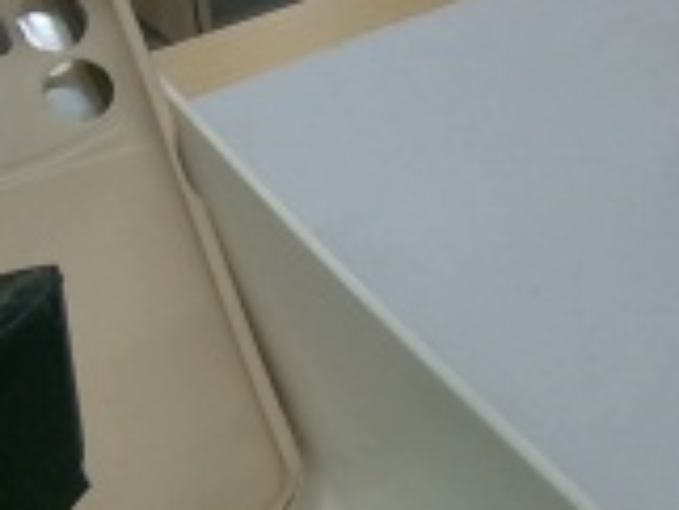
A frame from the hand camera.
Q: If I'm looking through this camera, how far away is point (622,309)?
A: About 31.6 centimetres.
Q: Distance, point (622,309) to point (347,238)?
A: About 10.8 centimetres.
Q: How much distance separates the camera from point (250,73)?
A: About 49.8 centimetres.
Q: Can you tell how far point (221,360) is from the camera?
A: About 25.7 centimetres.
Q: Estimate, in the real 3D scene, the distance from point (234,288) to point (149,486).
A: About 5.7 centimetres.
Q: Between point (250,73) and point (613,149), what's the distance?
A: About 20.4 centimetres.
Q: I want to know how far point (234,288) is from the camera.
A: About 25.8 centimetres.
Q: I'd like the distance from the camera to point (347,238).
A: About 35.8 centimetres.
